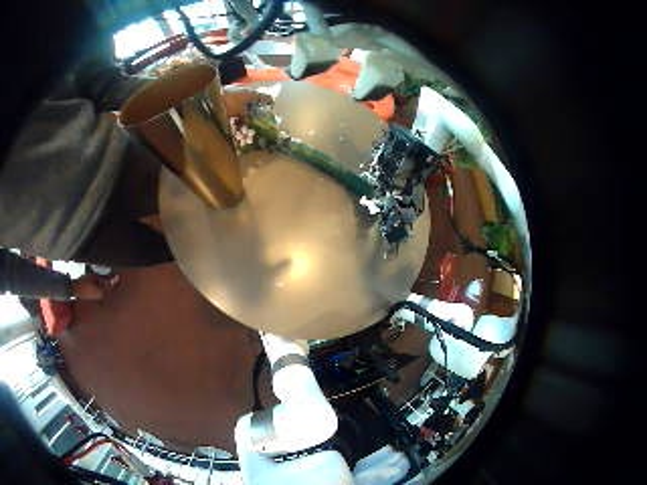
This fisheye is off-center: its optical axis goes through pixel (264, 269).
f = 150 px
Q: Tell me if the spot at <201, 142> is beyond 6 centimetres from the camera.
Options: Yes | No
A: Yes
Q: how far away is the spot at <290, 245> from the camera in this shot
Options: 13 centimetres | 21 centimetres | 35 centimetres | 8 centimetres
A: 35 centimetres
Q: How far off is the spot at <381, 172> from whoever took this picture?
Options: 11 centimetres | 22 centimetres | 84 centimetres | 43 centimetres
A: 22 centimetres
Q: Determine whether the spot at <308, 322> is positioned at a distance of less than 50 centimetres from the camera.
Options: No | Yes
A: Yes
